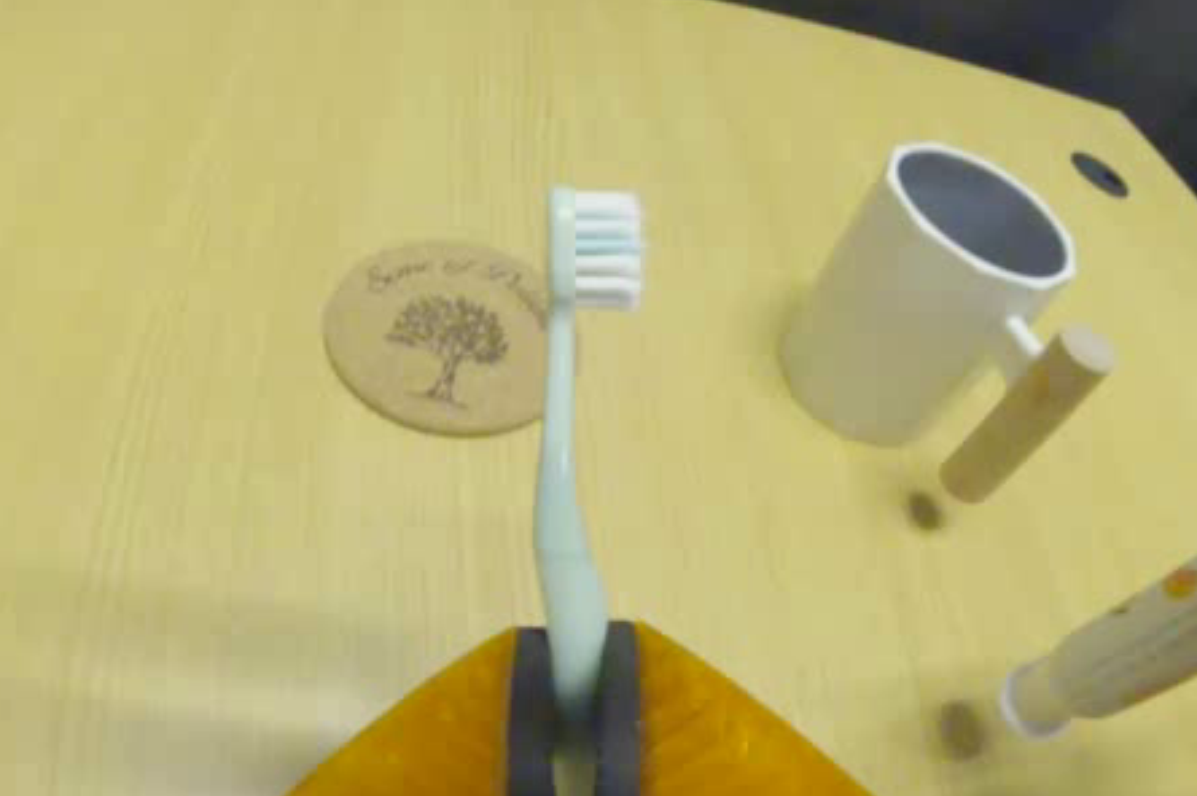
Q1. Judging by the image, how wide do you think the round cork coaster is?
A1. The estimated width of the round cork coaster is 8.9 centimetres.

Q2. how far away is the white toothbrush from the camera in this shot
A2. The distance from the camera to the white toothbrush comes out to 14.0 centimetres.

